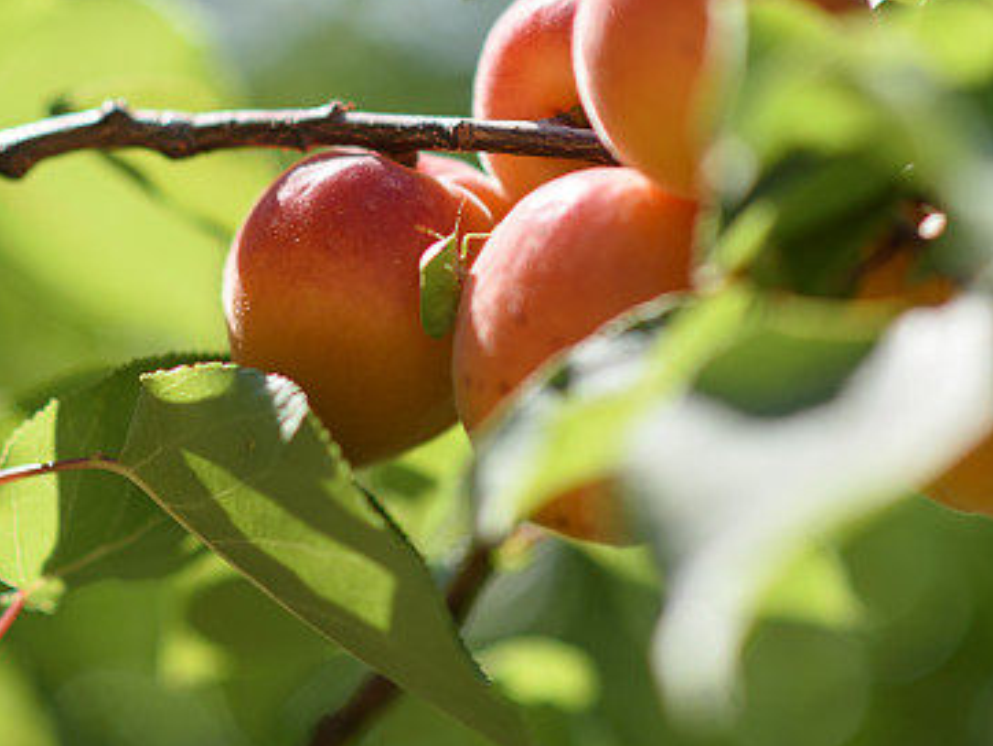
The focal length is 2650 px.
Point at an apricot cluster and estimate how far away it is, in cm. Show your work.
Position in the image: (555, 209)
Edges: (234, 341), (859, 4)
Span in pixels = sqrt((859 - 234)^2 + (341 - 4)^2) = 710 px
True span ≈ 9.3 cm
Depth = focal length * true span / span in pixels = 2650 * 9.3 / 710 = 34.7 cm
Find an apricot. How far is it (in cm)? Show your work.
Position in the image: (566, 300)
Edges: (533, 519), (607, 168)
Span in pixels = sqrt((607 - 533)^2 + (519 - 168)^2) = 359 px
True span ≈ 4.6 cm
Depth = focal length * true span / span in pixels = 2650 * 4.6 / 359 = 34.0 cm
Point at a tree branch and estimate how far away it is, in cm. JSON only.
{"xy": [83, 138], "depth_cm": 39.5}
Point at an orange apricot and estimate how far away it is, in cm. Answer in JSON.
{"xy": [676, 4], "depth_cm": 33.1}
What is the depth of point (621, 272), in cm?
33.6
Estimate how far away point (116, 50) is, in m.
0.54
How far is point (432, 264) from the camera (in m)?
0.37
